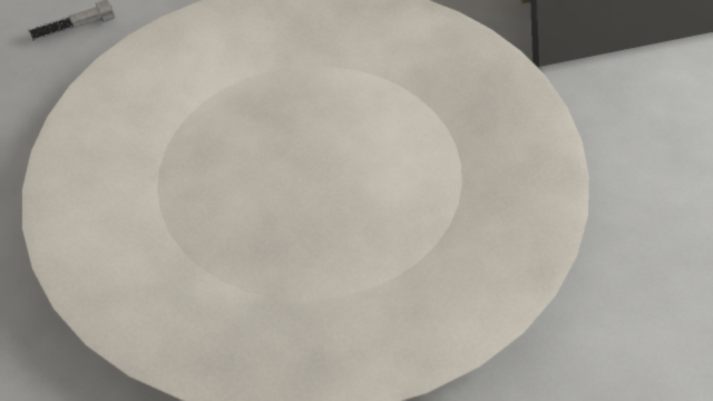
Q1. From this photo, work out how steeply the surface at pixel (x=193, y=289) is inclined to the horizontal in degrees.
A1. 22°

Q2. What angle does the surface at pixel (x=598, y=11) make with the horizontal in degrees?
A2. 59°

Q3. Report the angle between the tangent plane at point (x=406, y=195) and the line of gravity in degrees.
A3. 90°

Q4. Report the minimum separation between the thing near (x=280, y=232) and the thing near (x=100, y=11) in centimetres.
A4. 3.3cm

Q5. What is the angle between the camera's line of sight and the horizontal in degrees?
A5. 53°

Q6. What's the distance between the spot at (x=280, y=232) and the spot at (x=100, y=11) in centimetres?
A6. 15.1cm

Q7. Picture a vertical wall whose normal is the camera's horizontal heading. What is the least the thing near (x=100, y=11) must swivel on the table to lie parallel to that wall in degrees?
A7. 31°

